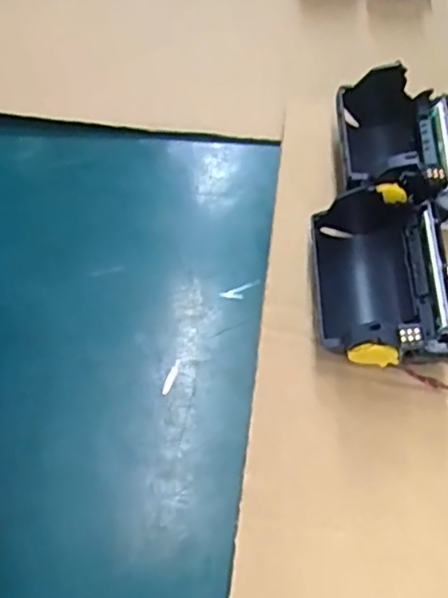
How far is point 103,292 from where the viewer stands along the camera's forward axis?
0.341m

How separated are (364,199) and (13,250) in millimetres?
213

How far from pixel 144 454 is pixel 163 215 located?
0.449 feet

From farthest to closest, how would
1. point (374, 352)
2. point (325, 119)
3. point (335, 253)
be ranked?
point (325, 119) → point (335, 253) → point (374, 352)

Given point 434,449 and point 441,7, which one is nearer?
point 434,449

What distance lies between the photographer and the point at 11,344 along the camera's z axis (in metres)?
0.325

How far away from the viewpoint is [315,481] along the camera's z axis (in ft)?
0.820

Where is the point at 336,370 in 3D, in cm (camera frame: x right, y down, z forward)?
(4.8, 3.0, 26.9)

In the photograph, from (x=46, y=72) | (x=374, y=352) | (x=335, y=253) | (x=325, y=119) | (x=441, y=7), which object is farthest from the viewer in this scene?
(x=46, y=72)

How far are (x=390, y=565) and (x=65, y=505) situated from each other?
0.148 meters

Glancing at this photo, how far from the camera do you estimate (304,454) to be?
252mm

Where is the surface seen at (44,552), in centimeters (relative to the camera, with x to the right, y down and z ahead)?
(-8.3, 11.6, 28.6)

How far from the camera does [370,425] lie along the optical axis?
10.23 inches

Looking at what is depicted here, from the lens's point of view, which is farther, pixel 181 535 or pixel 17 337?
pixel 17 337

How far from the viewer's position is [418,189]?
0.274m

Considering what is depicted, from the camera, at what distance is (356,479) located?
0.252 m

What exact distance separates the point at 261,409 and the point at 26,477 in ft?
0.408

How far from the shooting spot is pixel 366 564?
0.795 feet

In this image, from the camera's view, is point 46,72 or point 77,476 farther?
point 46,72

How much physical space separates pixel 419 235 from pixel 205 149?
0.157m

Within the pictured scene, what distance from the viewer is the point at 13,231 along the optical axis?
0.372 meters

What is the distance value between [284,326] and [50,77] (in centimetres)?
37.1

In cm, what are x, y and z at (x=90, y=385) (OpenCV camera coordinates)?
(-7.0, 4.5, 32.0)
